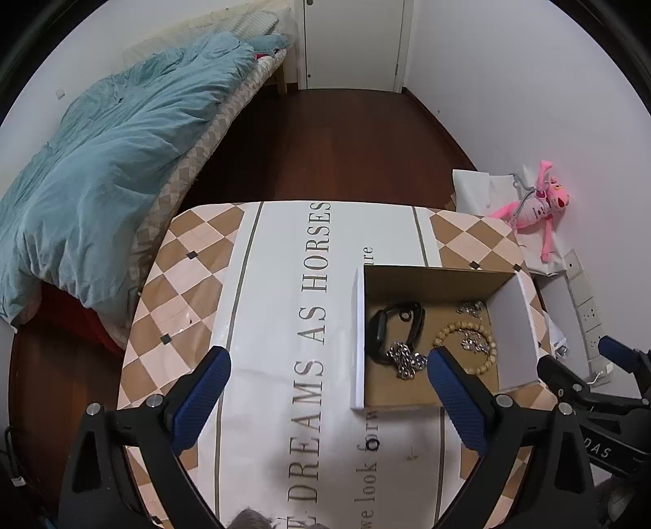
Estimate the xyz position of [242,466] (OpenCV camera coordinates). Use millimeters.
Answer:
(-84, 187, 182)

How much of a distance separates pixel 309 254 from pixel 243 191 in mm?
878

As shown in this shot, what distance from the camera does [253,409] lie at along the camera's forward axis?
21.5 cm

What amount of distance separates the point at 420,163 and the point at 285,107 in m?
1.120

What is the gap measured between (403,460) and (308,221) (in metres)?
0.312

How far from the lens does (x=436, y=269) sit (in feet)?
0.706

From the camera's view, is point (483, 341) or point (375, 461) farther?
point (483, 341)

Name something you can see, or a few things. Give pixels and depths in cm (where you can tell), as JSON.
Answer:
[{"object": "white printed cloth", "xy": [285, 325], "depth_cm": 26.1}, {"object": "black smart band", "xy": [396, 323]}, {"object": "open cardboard box", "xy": [357, 337], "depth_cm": 18.3}, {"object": "heavy silver chain", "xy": [404, 360]}, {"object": "teal duvet", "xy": [113, 162]}, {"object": "wooden bead bracelet", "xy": [465, 345]}]

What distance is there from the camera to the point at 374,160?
1.162 meters

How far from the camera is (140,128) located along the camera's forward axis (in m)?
0.303

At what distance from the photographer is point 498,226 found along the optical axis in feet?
1.123

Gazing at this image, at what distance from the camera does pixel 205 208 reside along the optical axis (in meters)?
0.353

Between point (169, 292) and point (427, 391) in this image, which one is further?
point (169, 292)

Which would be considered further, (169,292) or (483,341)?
(169,292)

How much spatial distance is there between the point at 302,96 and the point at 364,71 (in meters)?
0.615

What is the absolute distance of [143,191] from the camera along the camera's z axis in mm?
320

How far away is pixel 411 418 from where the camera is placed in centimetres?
21.0

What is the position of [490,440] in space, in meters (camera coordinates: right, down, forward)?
(0.049, 0.049, 0.051)
